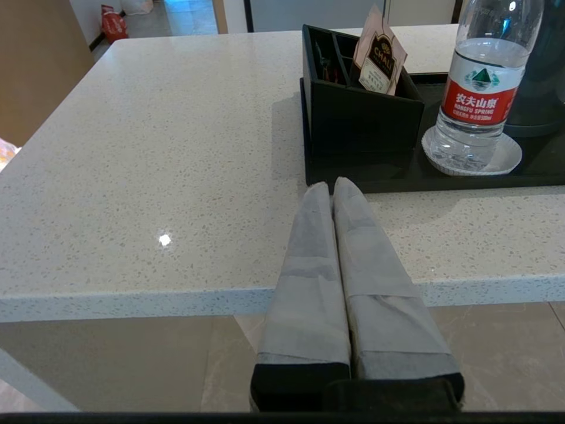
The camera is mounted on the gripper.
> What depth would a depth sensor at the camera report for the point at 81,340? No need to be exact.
52cm.
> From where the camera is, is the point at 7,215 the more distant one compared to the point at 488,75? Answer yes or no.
Yes.
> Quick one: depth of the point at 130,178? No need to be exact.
43cm.
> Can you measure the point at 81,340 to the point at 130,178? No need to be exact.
25cm.
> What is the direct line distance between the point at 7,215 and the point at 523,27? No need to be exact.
51cm.
